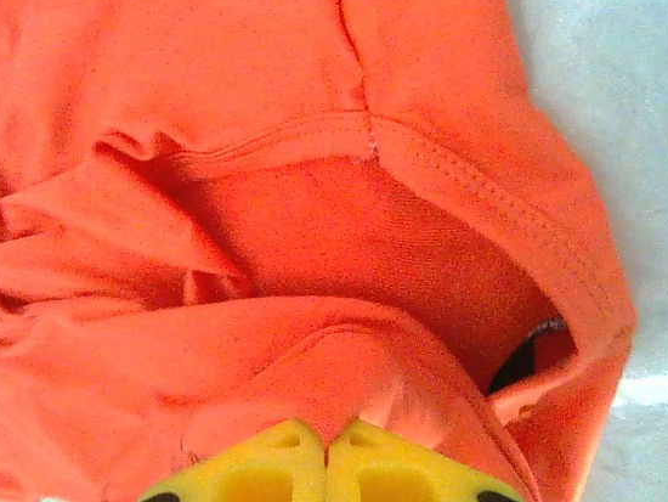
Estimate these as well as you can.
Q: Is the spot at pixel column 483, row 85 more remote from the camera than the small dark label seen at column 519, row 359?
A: No
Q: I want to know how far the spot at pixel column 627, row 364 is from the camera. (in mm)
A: About 122 mm
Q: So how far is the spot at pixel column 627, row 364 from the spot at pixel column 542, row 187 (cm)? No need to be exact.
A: About 5 cm
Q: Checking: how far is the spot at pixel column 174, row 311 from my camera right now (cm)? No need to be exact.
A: About 17 cm
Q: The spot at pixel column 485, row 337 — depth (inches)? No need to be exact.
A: About 5 in
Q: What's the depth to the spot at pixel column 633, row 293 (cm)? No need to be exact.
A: About 12 cm
